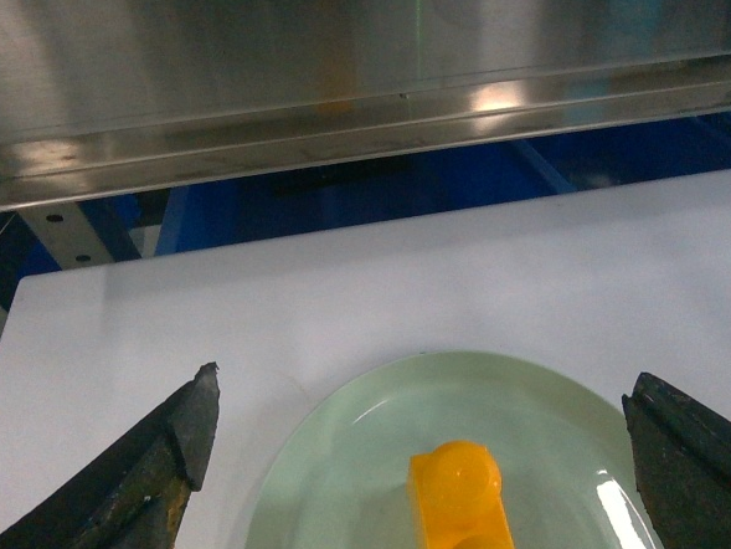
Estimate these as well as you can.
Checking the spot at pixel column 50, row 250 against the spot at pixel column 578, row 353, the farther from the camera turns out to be the spot at pixel column 50, row 250.
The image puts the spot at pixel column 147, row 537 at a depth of 7.6 centimeters.
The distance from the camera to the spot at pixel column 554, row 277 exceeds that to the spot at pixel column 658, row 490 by 20.9 centimeters.
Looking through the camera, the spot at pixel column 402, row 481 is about 21.7 centimeters away.
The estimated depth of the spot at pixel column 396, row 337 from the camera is 27.0 centimeters.
